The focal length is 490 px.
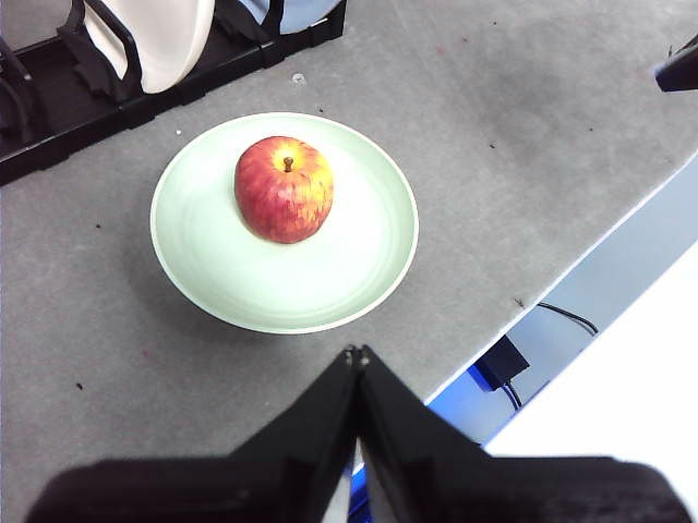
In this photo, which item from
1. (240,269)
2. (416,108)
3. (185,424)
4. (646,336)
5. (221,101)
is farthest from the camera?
(416,108)

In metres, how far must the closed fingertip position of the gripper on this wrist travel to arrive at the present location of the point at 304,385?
0.221

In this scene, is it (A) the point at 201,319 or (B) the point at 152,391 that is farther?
(A) the point at 201,319

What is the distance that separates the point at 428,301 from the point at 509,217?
4.58 inches

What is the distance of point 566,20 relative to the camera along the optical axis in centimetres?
58.4

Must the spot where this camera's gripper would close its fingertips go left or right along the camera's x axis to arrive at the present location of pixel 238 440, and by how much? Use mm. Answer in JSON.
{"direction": "left", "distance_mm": 77}

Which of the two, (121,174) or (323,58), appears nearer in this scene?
(121,174)

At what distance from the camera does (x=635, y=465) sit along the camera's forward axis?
57 mm

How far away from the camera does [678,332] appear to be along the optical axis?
40.5 centimetres

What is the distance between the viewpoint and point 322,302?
0.368 meters

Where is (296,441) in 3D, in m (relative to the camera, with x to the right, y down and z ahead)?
(-0.010, 0.030, 0.083)

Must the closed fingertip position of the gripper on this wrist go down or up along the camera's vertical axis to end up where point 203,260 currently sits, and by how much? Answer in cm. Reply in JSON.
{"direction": "up", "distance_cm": 2.8}

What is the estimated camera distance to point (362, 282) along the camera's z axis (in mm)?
378

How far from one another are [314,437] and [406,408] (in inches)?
0.77

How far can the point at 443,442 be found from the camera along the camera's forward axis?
0.082 metres

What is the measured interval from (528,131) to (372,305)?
10.31 inches

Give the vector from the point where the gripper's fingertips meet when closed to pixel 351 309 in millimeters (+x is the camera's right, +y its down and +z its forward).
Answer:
(-4, 8, 226)

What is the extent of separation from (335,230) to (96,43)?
276 mm

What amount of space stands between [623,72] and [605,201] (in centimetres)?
19.2

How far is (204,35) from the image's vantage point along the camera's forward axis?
359 millimetres

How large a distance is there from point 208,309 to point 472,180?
0.848 feet

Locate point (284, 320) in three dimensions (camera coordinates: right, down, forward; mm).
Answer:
(-52, 42, 353)

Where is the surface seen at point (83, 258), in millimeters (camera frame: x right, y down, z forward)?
(-200, -3, 364)

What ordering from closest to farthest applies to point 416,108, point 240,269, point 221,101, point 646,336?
point 240,269 < point 646,336 < point 221,101 < point 416,108

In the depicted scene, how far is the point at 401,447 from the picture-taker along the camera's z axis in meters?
0.081

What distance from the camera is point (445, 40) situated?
0.537m

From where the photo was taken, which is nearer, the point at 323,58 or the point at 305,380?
the point at 305,380
